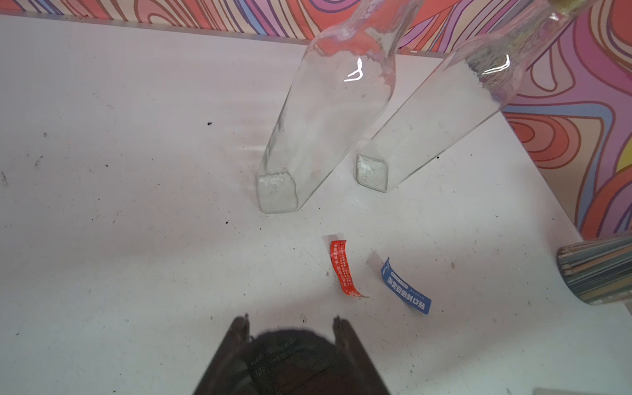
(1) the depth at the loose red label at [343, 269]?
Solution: It's about 13.1 in away.
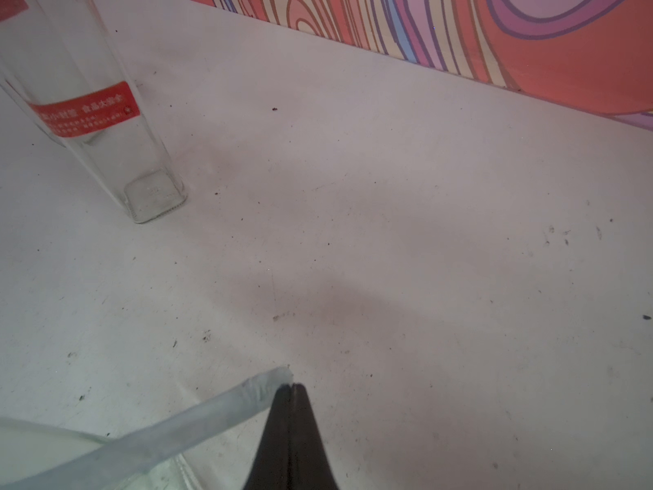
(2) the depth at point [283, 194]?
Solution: It's about 10.4 in away.
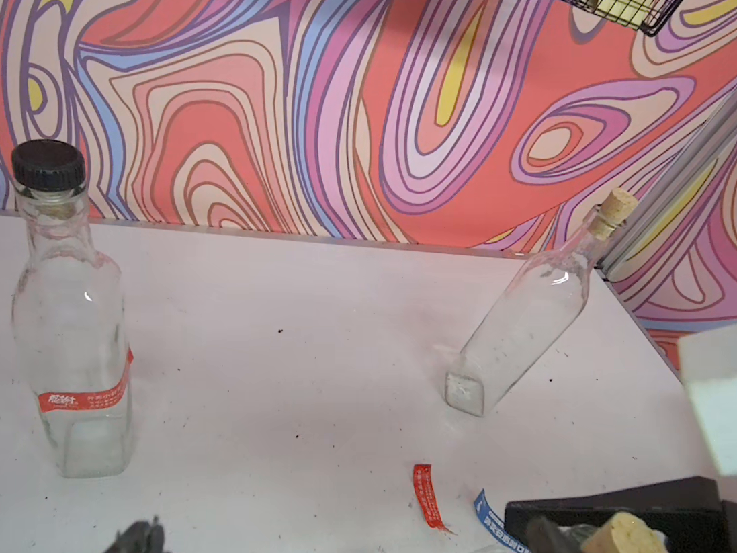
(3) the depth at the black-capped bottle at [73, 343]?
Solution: It's about 9.7 in away.
